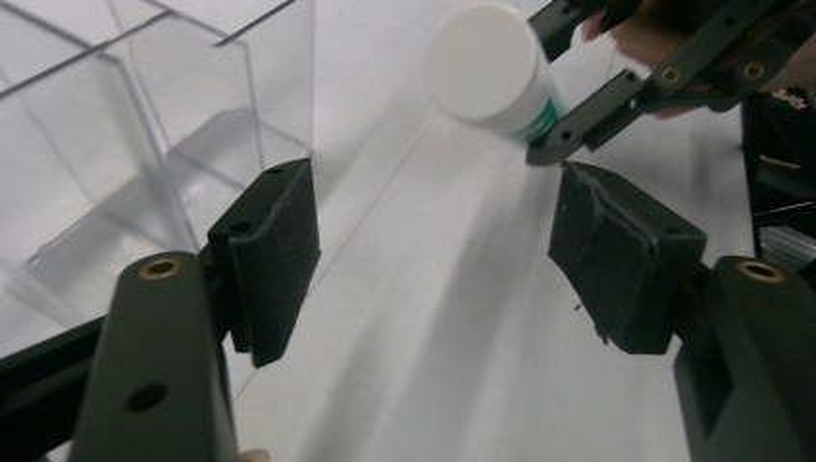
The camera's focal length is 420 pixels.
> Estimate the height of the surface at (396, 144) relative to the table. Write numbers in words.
Zero centimetres.
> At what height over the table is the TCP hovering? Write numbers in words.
Eight centimetres.
